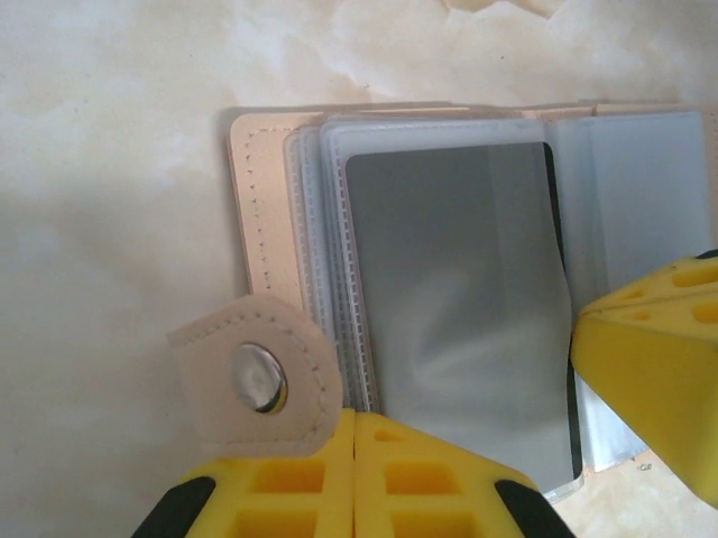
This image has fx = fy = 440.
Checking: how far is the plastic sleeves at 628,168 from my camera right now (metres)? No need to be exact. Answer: about 0.12m
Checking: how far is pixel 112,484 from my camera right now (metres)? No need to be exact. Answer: about 0.08m
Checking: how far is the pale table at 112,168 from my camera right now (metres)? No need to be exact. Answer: about 0.08m
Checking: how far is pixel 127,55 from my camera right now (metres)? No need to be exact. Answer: about 0.08m
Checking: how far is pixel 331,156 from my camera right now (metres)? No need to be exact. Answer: about 0.09m
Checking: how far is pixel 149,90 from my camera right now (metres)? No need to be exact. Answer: about 0.09m
